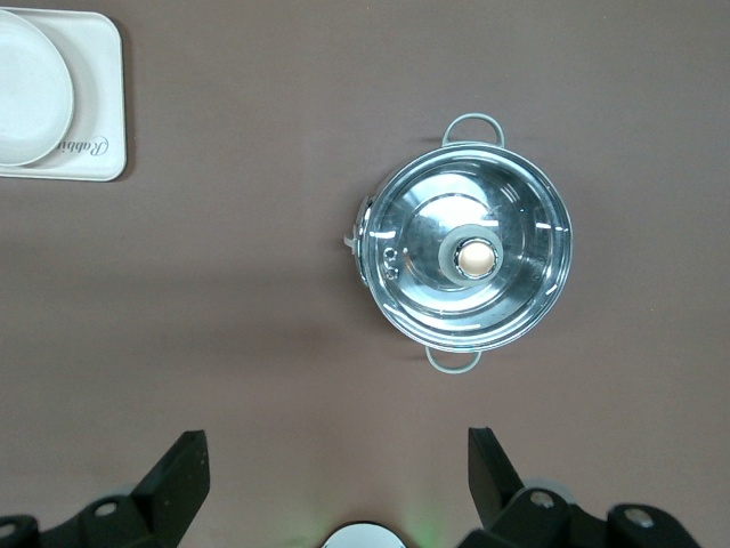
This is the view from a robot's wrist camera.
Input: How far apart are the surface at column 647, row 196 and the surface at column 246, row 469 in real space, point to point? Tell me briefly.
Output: The distance is about 73.1 centimetres.
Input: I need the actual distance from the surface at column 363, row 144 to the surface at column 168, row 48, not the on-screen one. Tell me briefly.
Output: It comes to 29.6 centimetres.
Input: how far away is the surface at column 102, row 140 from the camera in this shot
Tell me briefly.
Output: Estimated at 61.8 centimetres.
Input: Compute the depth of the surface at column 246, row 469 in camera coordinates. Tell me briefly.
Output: I'd estimate 70.6 centimetres.
